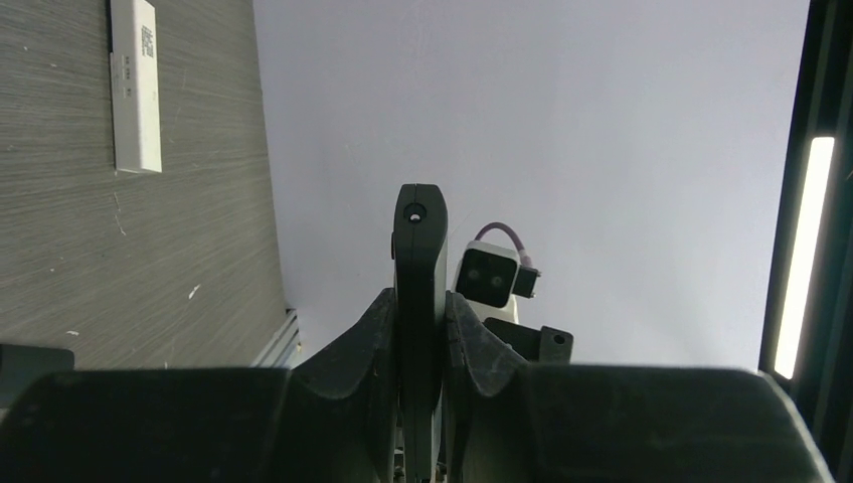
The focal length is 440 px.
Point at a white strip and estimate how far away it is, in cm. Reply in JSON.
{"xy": [822, 143], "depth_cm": 190.3}
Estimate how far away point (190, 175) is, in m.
0.493
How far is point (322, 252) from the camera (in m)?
0.803
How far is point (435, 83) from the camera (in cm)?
74.1
